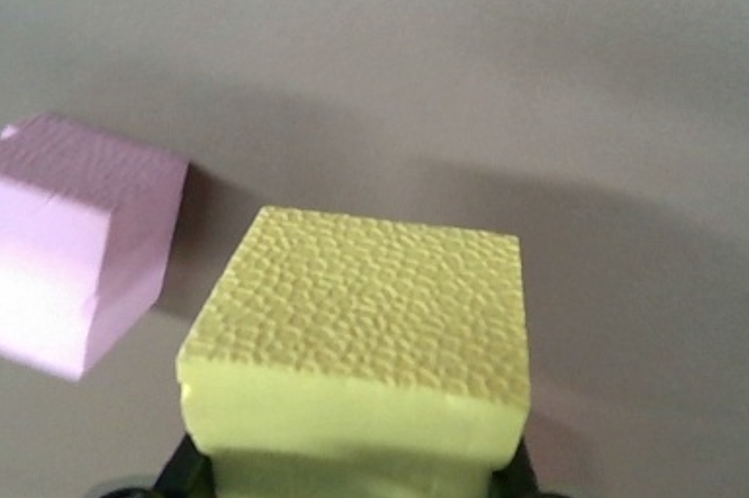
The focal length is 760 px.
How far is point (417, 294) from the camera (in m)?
0.144
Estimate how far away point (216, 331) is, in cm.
12.7
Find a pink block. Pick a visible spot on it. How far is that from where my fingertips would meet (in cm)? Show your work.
Where the fingertips would meet: at (357, 466), depth ≈ 16.4 cm
Pink block: at (51, 213), depth ≈ 22.9 cm
Ahead = object depth − fingertip depth = 22.9 − 16.4 = 6.5 cm
Right of the fingertips ≈ -9.7 cm
Down from the fingertips ≈ -5.3 cm
Total distance = √(ahead² + right² + down²) = √(6.5² + (-9.7)² + (-5.3)²) = 12.8 cm
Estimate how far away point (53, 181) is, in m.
0.235
